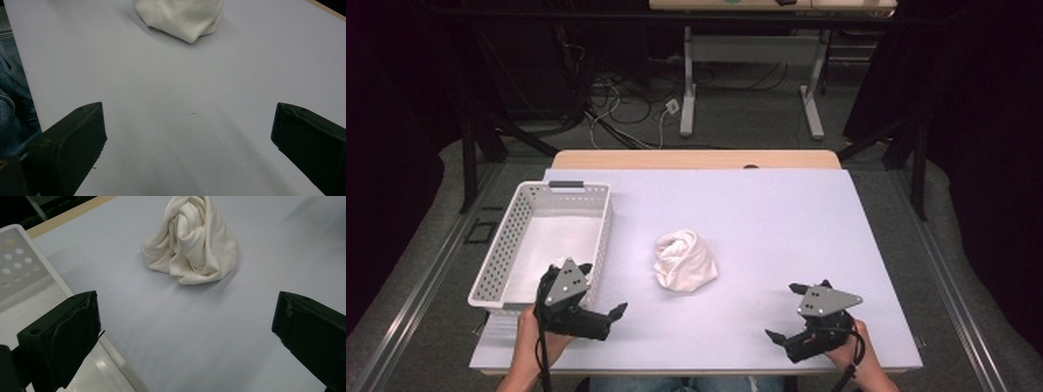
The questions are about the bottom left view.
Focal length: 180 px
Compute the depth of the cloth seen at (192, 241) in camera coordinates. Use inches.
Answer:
About 8.0 inches.
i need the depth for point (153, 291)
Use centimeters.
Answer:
24.5 centimeters, roughly.
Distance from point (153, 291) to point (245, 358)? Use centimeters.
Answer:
Best guess: 13.8 centimeters.
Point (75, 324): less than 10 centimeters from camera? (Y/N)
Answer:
Y.
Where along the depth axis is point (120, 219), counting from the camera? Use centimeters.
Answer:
36.2 centimeters or so.
